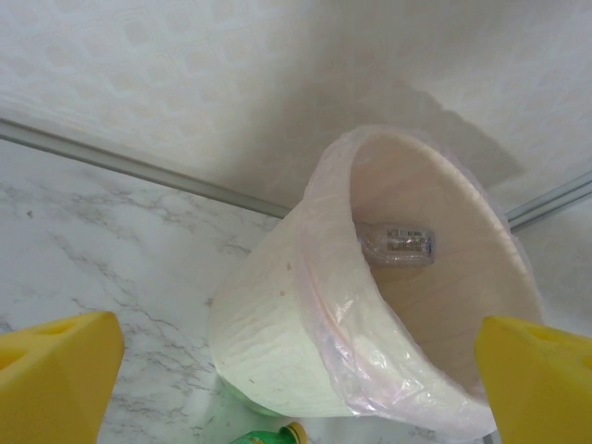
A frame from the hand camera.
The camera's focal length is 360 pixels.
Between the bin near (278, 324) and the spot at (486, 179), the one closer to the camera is the bin near (278, 324).
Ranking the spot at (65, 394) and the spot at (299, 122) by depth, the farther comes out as the spot at (299, 122).
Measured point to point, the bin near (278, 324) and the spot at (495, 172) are 51.0 centimeters apart.
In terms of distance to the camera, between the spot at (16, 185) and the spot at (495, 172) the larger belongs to the spot at (495, 172).
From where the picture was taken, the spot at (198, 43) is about 38.2 centimeters away.
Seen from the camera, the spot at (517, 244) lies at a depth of 40.5 centimeters.
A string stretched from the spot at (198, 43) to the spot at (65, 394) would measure 38.5 centimeters.
